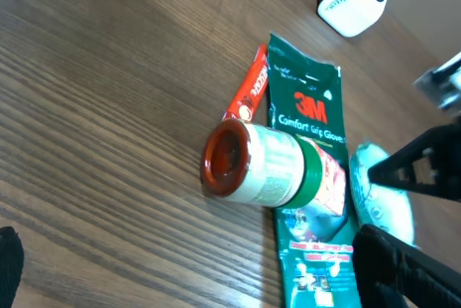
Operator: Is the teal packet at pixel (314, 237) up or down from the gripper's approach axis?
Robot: down
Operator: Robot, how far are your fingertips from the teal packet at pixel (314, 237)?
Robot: about 26.8 centimetres
